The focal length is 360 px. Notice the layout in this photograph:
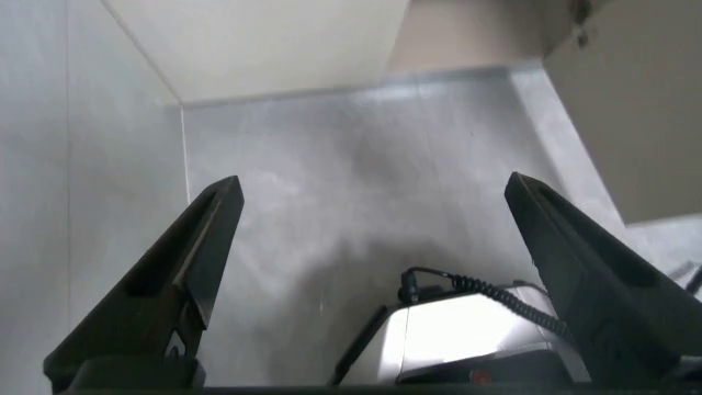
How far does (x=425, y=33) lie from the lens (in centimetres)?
76.8

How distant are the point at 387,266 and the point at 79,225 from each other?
565 mm

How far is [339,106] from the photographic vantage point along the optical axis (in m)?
0.84

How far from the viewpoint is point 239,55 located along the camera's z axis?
0.57m

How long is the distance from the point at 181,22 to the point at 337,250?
1.657 feet

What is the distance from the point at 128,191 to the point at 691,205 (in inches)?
35.98

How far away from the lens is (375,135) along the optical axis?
2.768ft

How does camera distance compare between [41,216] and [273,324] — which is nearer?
[41,216]

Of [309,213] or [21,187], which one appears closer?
[21,187]

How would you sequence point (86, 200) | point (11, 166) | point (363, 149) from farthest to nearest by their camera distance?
1. point (363, 149)
2. point (86, 200)
3. point (11, 166)

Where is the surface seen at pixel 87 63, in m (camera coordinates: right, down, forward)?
(-0.328, -0.172, 0.440)

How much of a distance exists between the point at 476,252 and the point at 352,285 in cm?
29.5

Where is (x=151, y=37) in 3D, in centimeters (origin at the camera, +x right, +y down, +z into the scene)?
(-28.0, -23.1, 50.0)

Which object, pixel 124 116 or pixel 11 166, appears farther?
pixel 124 116

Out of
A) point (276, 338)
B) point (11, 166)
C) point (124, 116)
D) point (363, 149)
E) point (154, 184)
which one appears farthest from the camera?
point (363, 149)

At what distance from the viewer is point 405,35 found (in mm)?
764

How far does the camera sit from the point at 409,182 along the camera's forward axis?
0.83 metres

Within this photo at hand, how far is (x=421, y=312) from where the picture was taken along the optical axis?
0.52 meters

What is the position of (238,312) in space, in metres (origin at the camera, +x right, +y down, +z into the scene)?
(-0.230, 0.231, 0.734)

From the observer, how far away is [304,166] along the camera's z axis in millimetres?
811

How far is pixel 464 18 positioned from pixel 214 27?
0.55m

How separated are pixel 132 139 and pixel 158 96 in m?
0.14

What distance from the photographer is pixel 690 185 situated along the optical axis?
1.965ft
